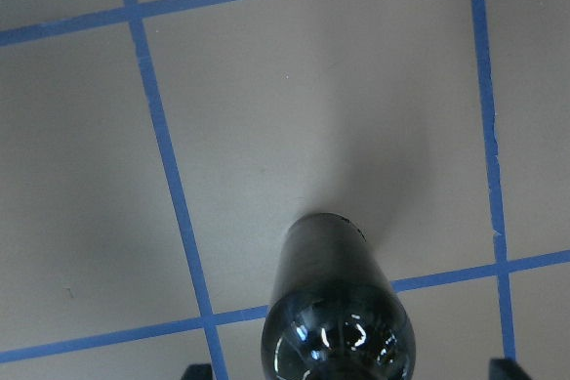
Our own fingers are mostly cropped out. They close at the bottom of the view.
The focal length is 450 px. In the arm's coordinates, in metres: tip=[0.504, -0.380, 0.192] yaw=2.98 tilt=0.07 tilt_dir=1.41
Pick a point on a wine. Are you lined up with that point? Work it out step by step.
Wine: pixel (337, 291)
Going straight down, the gripper lands at: (343, 334)
Offset right in the image ≈ -0.002 m
Offset up in the image ≈ 0.012 m
Image right, in the arm's axes = (cos(yaw), sin(yaw)) = (cos(2.98), sin(2.98)) = (-0.987, 0.161)
Image up, in the arm's axes = (-sin(yaw), cos(yaw)) = (-0.161, -0.987)
Move = offset right × image right + offset up × image up = -0.002 × (-0.987, 0.161) + 0.012 × (-0.161, -0.987) = (0.000, -0.012) m
Goal = tip + move = (0.504, -0.380) + (0.000, -0.012) = (0.504, -0.392) m
Length of the move = √(0.000² + (-0.012)²) = 0.012 m
Lined up (within 0.02 m)? 0.012 < 0.02, so yes
